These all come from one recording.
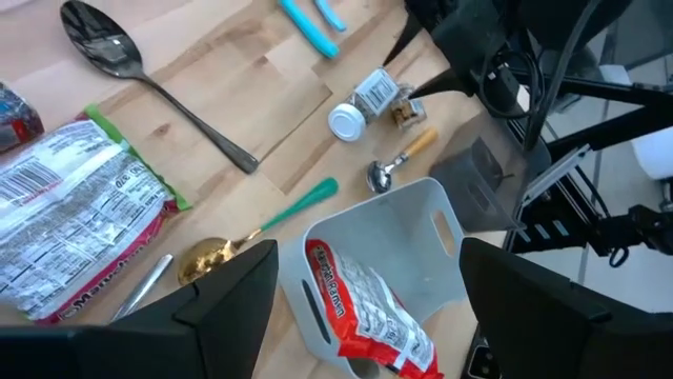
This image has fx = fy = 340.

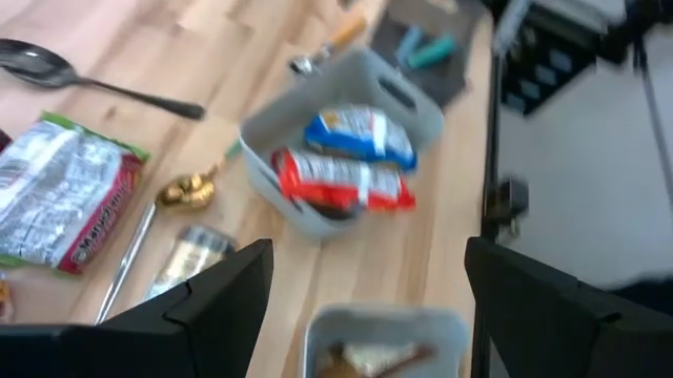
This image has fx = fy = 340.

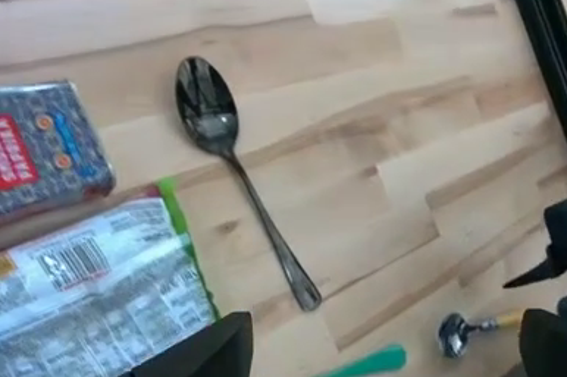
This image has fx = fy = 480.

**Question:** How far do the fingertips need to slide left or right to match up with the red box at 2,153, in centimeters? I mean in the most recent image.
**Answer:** left 18.7 centimeters

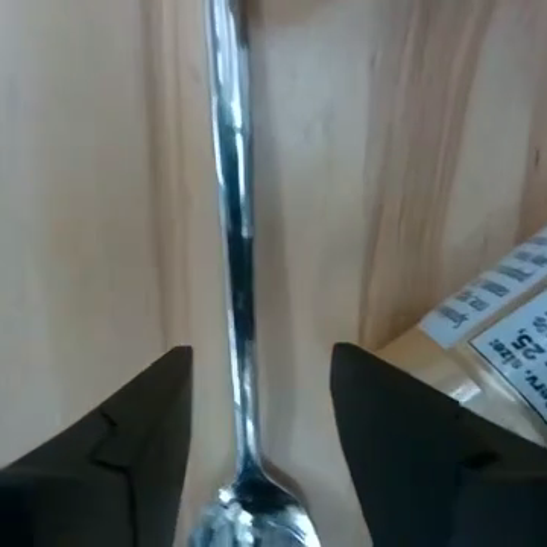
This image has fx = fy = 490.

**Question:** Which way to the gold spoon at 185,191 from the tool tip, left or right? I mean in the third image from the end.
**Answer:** left

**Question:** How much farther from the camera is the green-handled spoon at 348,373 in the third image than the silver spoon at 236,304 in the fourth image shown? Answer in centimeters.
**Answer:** 25.1 centimeters

